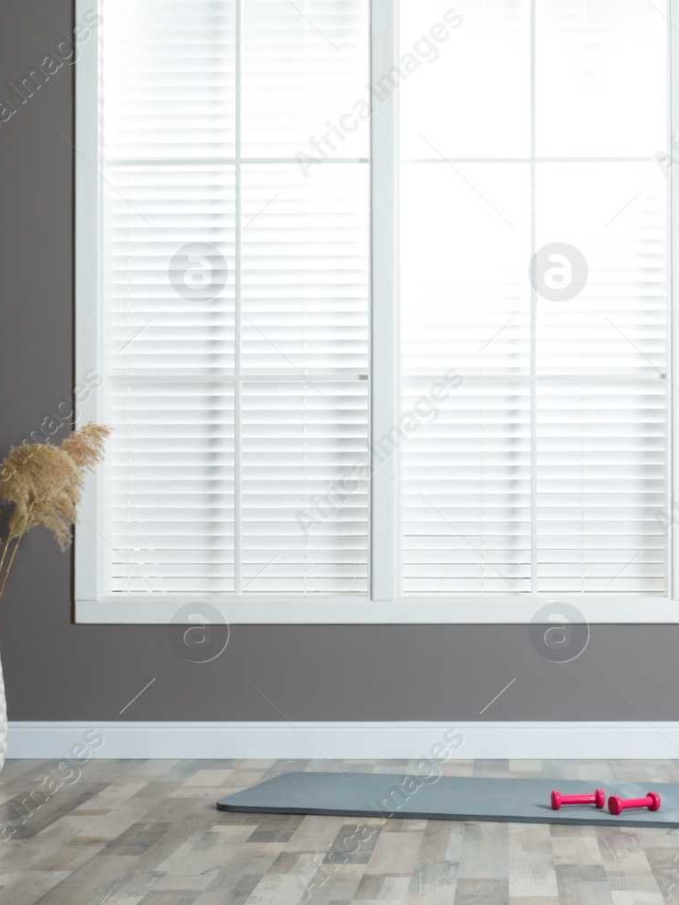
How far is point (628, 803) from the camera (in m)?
3.262
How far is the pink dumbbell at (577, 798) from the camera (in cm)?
330.7
